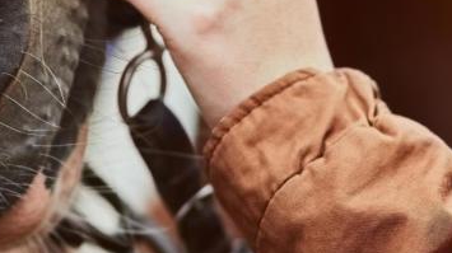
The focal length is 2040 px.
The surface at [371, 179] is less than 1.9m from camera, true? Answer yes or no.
yes

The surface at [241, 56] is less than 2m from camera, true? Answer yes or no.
yes

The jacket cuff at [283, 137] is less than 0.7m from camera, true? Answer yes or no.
no

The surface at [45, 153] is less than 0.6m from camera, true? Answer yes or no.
no

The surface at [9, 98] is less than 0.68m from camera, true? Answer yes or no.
no

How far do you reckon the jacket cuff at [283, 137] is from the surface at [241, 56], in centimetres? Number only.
5

